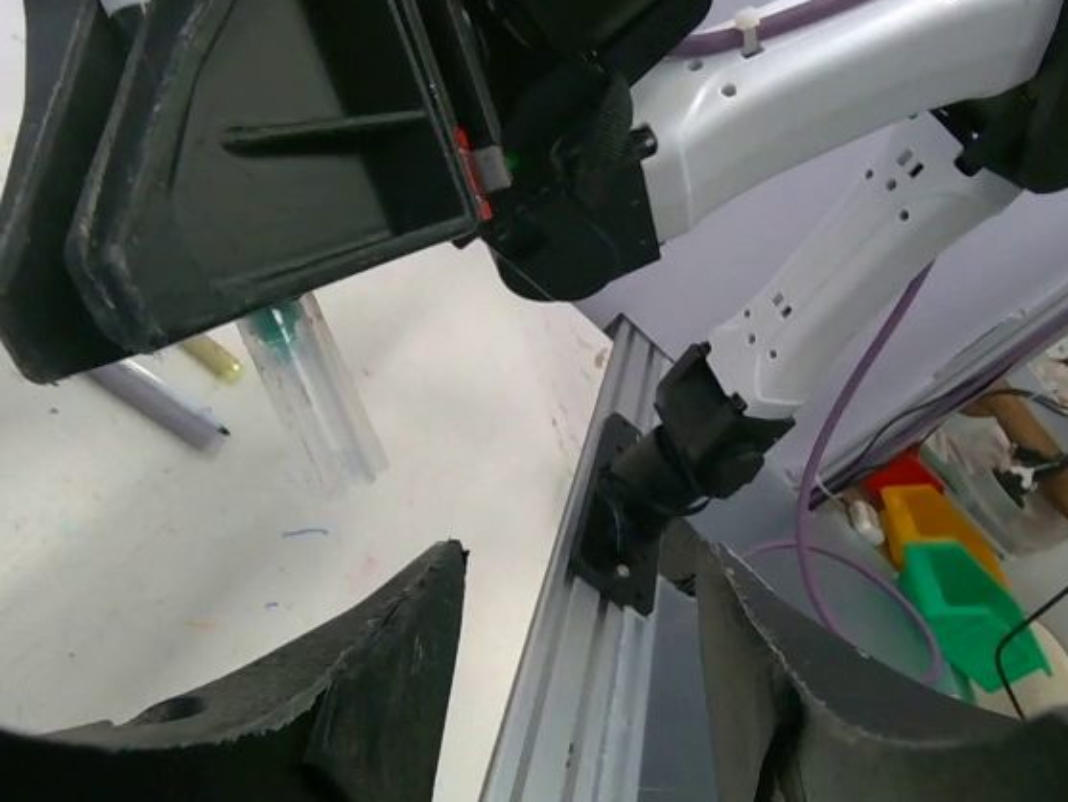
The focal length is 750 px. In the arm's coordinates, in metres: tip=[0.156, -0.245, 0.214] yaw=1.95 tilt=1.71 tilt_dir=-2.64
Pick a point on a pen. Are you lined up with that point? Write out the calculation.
Pen: pixel (125, 378)
Where the gripper would land if lowered straight down: below the image
Gap right in the image: about -0.111 m
Gap up in the image: about 0.182 m
Image right, in the arm's axes = (cos(yaw), sin(yaw)) = (cos(1.95), sin(1.95)) = (-0.370, 0.929)
Image up, in the arm's axes = (-sin(yaw), cos(yaw)) = (-0.929, -0.370)
Move = gap right * image right + gap up * image up = -0.111 * (-0.370, 0.929) + 0.182 * (-0.929, -0.370) = (-0.128, -0.170) m
Target = tip + move = (0.156, -0.245) + (-0.128, -0.170) = (0.028, -0.415) m
Distance to move = sqrt((-0.128)^2 + (-0.170)^2) = 0.213 m
Lined up (within 0.02 m)? 0.213 >= 0.02, so no
